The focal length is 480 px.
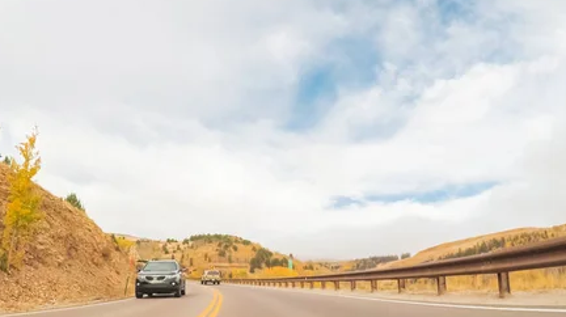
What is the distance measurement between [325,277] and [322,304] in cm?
1561

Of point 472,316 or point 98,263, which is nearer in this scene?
point 472,316

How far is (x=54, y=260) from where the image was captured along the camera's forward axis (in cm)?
2886

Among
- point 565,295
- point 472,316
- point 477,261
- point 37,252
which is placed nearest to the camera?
point 472,316

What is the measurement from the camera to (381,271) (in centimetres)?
2040

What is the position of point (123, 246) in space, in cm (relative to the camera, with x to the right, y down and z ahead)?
(-1907, 1059, 5592)

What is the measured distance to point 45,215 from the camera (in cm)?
3274

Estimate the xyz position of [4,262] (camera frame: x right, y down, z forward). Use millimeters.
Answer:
(-13592, 5078, 22262)

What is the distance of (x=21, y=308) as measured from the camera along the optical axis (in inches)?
636

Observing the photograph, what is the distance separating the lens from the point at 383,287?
27.3 meters

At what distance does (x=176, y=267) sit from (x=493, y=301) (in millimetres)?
15364

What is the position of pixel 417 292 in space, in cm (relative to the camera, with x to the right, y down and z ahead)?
(482, 488, 1778)

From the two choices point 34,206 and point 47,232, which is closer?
point 34,206

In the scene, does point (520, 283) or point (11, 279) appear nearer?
point (520, 283)

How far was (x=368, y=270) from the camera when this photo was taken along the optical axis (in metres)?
22.1

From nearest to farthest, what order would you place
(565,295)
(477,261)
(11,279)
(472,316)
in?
(472,316), (565,295), (477,261), (11,279)

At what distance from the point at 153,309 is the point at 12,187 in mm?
13441

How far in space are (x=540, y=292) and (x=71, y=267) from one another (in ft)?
90.1

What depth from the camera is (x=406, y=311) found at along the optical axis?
10742 millimetres

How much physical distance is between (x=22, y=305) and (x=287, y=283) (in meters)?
33.5

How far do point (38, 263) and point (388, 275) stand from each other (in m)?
19.7

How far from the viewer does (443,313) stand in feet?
31.1

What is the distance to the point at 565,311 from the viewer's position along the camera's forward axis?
7.92 meters
